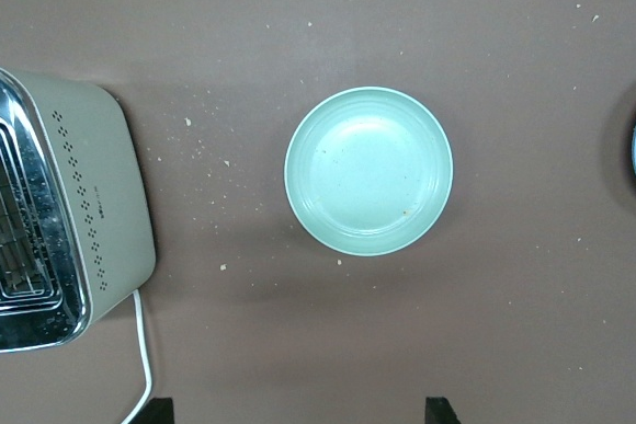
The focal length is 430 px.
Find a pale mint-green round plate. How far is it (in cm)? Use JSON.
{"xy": [370, 172], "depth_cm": 51.9}
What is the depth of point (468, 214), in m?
0.54
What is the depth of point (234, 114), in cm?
50.5
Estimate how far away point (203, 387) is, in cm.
60.2
